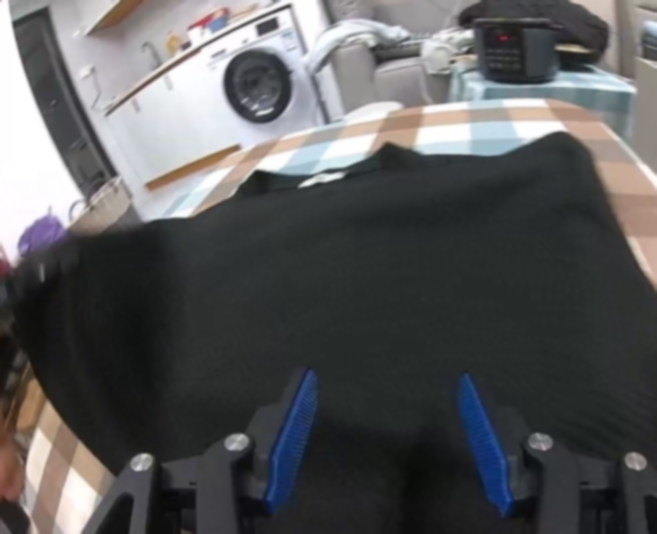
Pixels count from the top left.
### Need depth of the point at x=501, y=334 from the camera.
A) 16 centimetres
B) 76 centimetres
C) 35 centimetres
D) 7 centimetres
A)

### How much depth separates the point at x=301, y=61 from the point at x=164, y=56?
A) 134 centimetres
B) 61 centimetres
B)

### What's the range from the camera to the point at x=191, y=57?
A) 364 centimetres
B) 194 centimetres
B)

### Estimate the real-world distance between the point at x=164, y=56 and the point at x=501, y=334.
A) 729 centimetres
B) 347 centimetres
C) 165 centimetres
B)

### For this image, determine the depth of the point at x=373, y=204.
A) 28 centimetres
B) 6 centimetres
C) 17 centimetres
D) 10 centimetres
A)

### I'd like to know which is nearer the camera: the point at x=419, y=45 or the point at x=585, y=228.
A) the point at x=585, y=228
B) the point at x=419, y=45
A)

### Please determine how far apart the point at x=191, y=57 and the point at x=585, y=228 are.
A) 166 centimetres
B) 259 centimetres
B)

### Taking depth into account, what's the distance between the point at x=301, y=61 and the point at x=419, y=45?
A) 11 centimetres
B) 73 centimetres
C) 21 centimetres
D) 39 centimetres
B)

